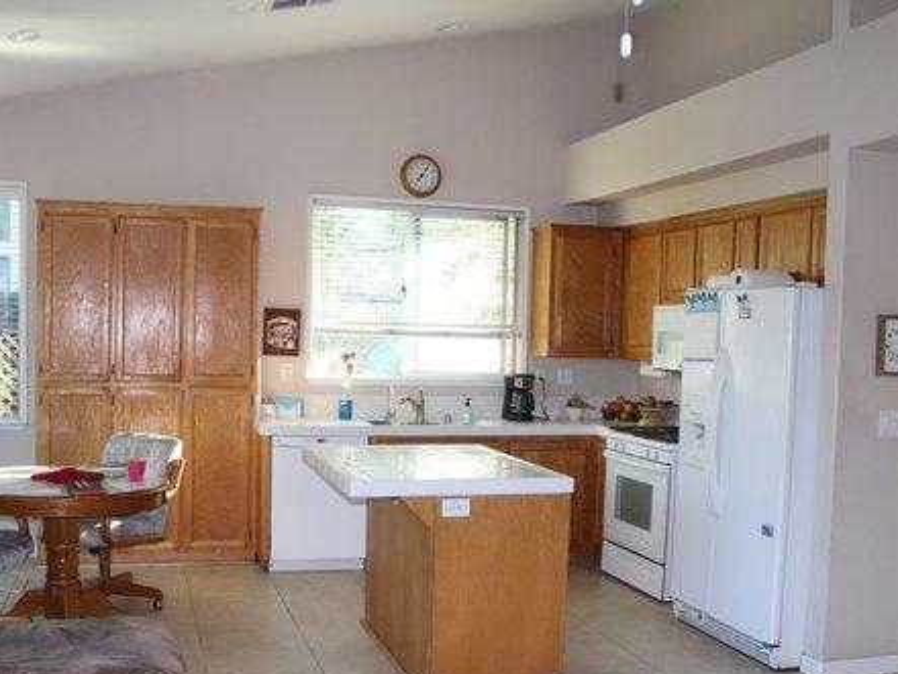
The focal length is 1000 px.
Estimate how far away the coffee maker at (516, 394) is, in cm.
679.7
